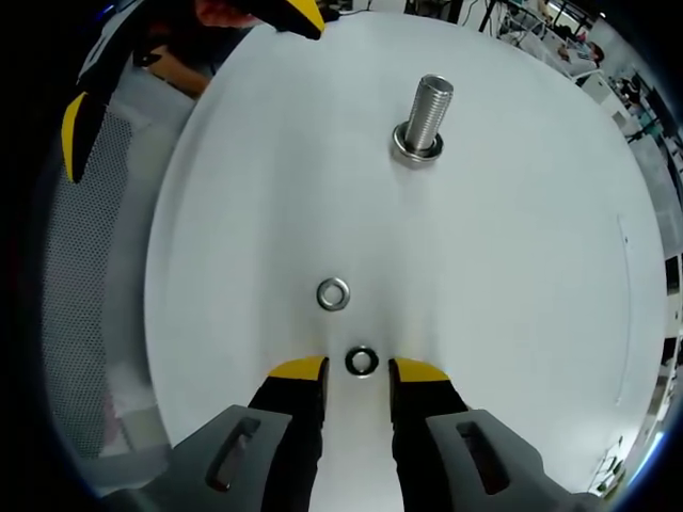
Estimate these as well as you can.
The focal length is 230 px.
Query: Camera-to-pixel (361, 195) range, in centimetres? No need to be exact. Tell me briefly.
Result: In this image, the depth of pixel (361, 195) is roughly 14 centimetres.
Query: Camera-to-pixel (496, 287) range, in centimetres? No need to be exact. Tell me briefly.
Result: In camera coordinates, pixel (496, 287) has a depth of 13 centimetres.
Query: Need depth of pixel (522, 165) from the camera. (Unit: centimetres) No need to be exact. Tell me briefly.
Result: The camera is separated from pixel (522, 165) by 15 centimetres.
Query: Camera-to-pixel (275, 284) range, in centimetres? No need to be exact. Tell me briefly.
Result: Measured from the camera, pixel (275, 284) is 13 centimetres away.
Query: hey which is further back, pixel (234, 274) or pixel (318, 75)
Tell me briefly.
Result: Of pixel (234, 274) and pixel (318, 75), the more remote from the camera is pixel (318, 75).
